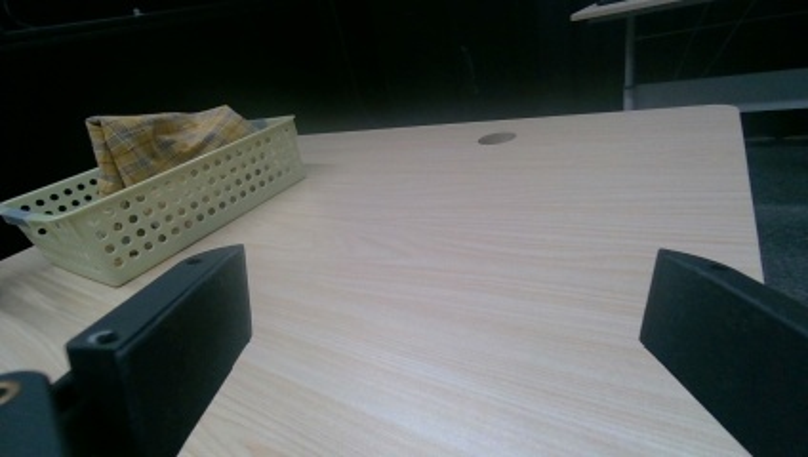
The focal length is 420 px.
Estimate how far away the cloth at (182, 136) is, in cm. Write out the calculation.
Physical size ≈ 17.1 cm
Edges: (97, 156), (247, 122)
Apparent size = √((247 − 97)² + (156 − 122)²) = 154 px
Depth = focal length × physical size ÷ apparent size = 420 × 17.1 ÷ 154 = 46.6 cm
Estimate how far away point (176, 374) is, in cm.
6.7
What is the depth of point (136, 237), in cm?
40.4
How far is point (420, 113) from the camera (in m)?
1.881
